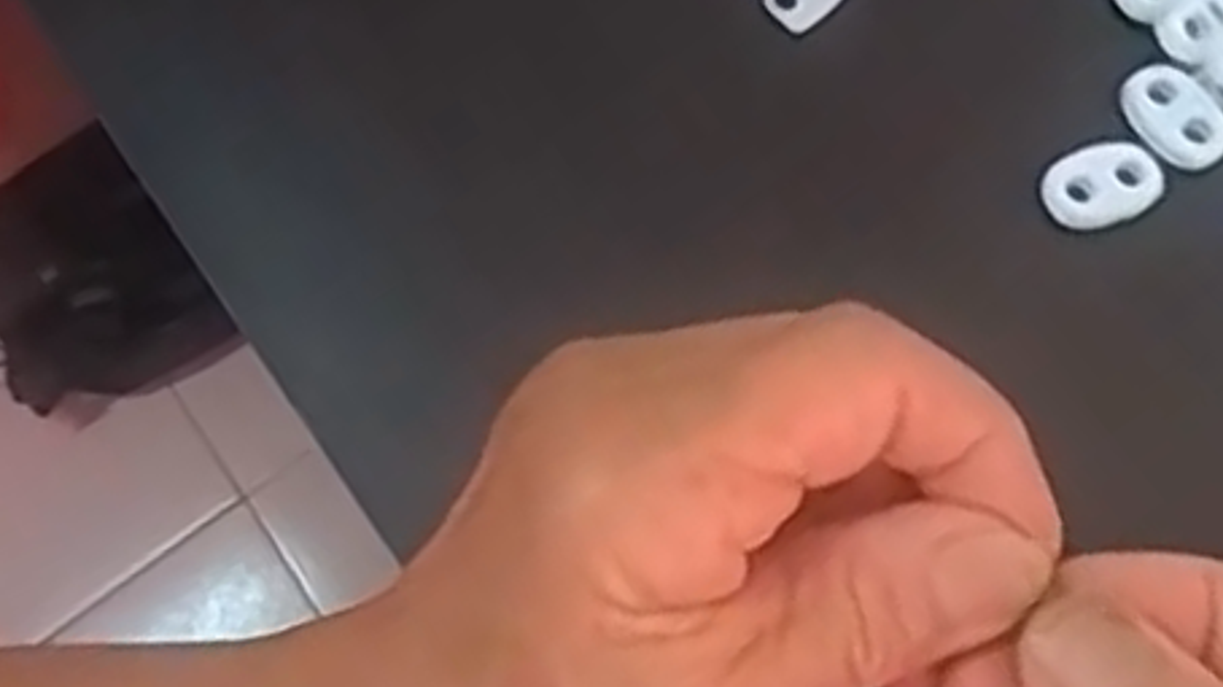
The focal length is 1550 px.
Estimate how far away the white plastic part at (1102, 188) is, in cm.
30.8
